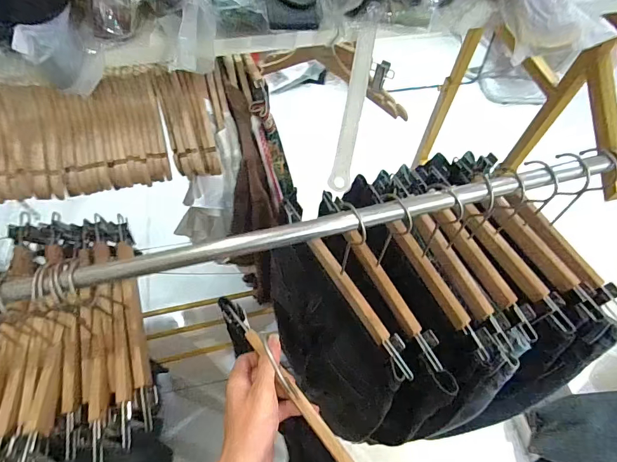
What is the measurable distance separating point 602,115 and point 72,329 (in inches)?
27.93

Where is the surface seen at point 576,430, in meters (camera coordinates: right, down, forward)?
(0.792, 0.591, 1.123)

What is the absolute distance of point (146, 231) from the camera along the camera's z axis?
165.3 cm

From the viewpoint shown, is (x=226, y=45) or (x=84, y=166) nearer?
(x=226, y=45)

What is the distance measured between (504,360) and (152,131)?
0.688 metres

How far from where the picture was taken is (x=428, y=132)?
2.894 feet

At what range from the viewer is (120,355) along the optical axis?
0.471 meters

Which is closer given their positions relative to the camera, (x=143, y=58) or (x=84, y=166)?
(x=143, y=58)

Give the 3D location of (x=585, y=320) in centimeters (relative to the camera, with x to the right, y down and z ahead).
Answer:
(37.3, 12.0, 51.1)

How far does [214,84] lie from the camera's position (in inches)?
29.27

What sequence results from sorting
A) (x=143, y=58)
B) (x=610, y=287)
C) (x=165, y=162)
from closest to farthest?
(x=143, y=58) < (x=610, y=287) < (x=165, y=162)

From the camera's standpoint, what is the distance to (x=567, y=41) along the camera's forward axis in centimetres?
33.0

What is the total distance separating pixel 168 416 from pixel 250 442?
1118 millimetres

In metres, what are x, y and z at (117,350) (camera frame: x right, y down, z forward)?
(-0.238, 0.149, 0.473)

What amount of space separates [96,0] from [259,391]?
36.7cm

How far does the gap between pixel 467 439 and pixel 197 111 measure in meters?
1.434

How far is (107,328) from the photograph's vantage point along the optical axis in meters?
0.488

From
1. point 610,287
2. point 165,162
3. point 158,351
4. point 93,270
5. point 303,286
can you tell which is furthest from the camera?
point 158,351

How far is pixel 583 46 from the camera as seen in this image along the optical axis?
1.079 ft

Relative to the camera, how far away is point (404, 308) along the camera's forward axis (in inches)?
19.54

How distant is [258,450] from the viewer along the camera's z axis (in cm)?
35.7

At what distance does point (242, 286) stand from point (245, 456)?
127.9 cm

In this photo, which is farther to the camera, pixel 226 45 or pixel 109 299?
pixel 109 299
